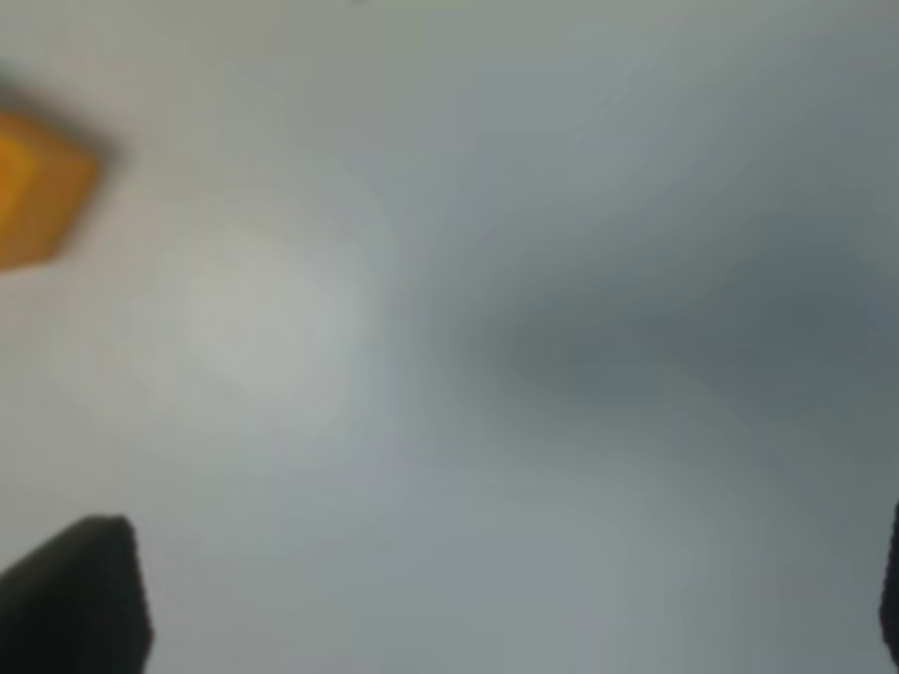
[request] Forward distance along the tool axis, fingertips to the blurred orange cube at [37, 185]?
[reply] It's 0.15 metres.
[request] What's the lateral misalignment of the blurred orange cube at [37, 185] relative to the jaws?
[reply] Roughly 0.13 metres to the left.
